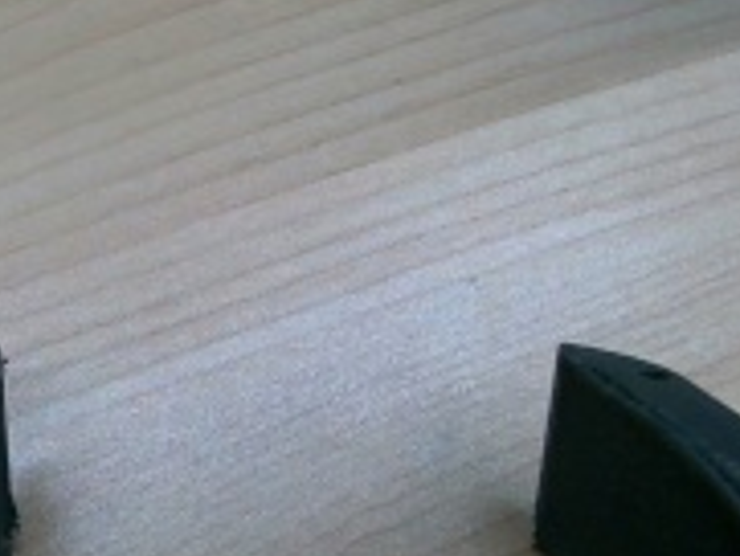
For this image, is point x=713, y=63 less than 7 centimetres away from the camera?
No.
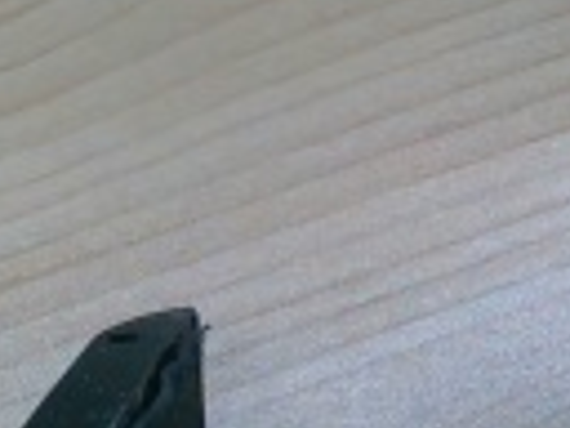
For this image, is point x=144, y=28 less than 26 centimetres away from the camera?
Yes.
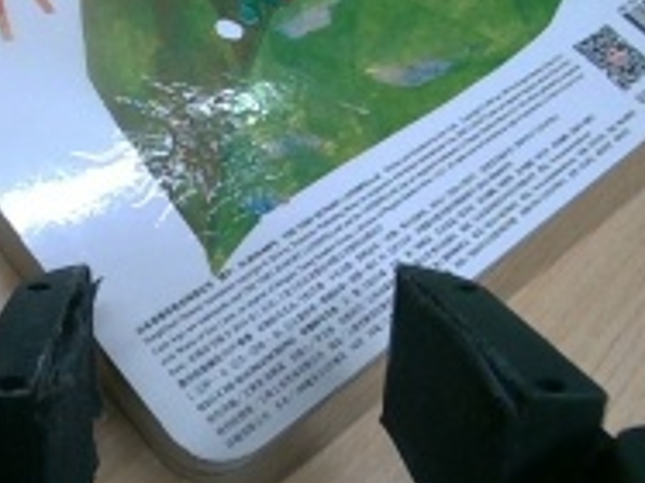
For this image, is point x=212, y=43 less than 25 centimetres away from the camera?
Yes.
